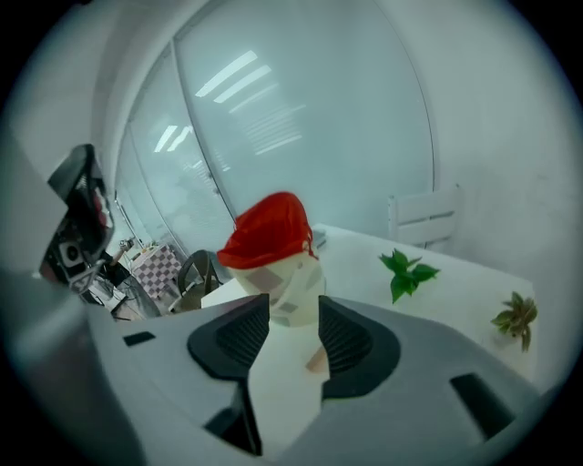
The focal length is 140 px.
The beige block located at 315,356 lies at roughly 17 cm from the camera.
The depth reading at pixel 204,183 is 77 cm.
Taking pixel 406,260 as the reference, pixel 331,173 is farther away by 33 cm.
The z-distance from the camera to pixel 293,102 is 44 cm.
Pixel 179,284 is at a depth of 104 cm.
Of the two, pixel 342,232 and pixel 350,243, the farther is pixel 342,232.
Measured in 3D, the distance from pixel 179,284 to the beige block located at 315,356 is 144 cm.
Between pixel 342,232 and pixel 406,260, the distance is 31 cm.
